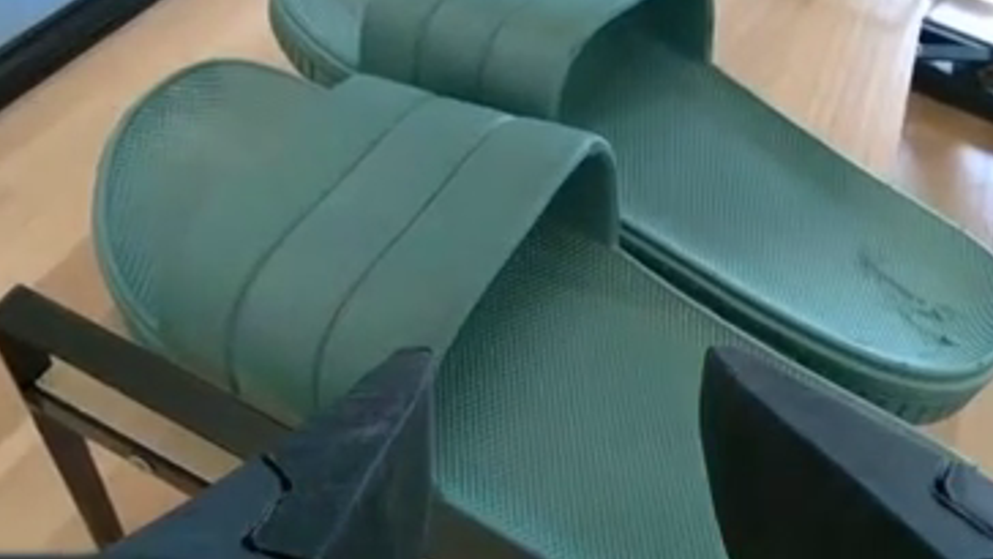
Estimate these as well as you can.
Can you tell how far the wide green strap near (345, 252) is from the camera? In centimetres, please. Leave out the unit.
20.1
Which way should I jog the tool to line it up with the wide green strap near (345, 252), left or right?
left
